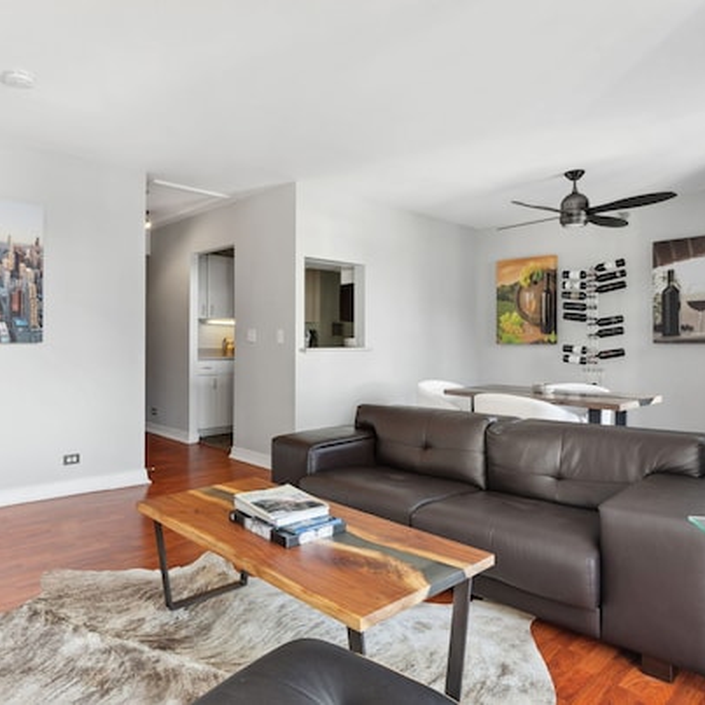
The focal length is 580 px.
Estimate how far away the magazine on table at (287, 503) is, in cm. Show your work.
Opposite edges: (233, 499), (329, 514)
True size ≈ 35.4 cm
Size in the image = √((329 - 233)² + (514 - 499)²) = 97 px
Distance from the camera = focal length × true size / size in the image = 580 × 35.4 / 97 = 211.7 cm
